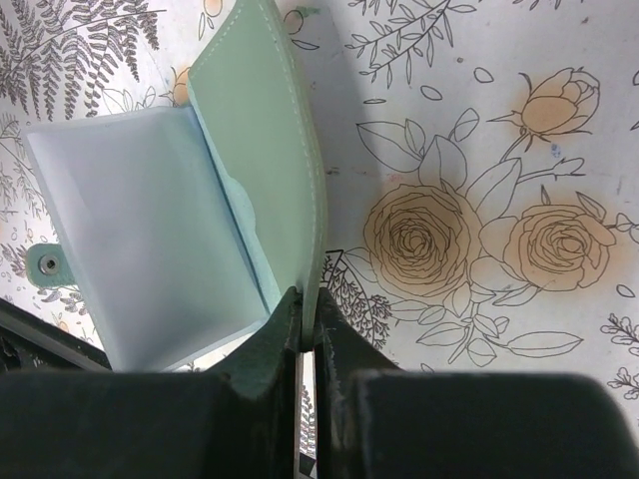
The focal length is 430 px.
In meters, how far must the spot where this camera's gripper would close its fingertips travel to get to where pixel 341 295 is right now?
0.021

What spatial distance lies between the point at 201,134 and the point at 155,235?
1.67 inches

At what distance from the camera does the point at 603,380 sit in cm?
12.6

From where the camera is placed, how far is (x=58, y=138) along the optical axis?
0.467ft

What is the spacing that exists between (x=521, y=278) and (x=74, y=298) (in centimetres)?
25.6

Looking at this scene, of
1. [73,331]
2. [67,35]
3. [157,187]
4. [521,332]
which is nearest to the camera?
[521,332]

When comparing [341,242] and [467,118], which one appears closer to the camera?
[467,118]

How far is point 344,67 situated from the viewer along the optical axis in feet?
0.480

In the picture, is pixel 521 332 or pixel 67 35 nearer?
pixel 521 332

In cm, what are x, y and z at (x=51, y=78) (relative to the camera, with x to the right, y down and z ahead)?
(-14.7, -8.8, 23.2)

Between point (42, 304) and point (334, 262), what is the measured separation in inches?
9.33

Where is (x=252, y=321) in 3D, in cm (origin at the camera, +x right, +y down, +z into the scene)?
(-2.6, 3.2, 16.8)

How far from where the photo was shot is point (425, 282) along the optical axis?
14.7 cm

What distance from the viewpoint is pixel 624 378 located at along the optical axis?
0.403 feet

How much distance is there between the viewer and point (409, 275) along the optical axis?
0.150 m

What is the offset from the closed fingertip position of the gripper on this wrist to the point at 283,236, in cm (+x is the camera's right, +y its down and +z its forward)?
(-1.0, -2.1, 0.9)

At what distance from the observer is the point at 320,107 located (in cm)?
15.3

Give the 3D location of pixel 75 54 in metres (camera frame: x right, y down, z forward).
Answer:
(-0.125, -0.095, 0.218)

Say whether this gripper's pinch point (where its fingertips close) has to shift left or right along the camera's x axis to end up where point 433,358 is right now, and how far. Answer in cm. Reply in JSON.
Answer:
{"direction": "right", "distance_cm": 4.4}

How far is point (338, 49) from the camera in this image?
0.146 meters

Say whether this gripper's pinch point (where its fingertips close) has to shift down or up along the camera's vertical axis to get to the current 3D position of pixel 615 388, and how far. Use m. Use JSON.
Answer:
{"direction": "down", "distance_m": 0.023}

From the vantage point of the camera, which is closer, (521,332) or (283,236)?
(521,332)

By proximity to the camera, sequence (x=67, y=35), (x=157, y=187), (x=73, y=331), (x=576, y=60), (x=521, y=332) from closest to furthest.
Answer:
1. (x=576, y=60)
2. (x=521, y=332)
3. (x=157, y=187)
4. (x=67, y=35)
5. (x=73, y=331)

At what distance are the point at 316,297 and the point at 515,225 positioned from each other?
0.209 ft

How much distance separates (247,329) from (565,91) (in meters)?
0.133

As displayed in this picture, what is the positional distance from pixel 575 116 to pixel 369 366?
0.293 ft

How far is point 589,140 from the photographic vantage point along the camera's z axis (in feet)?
0.380
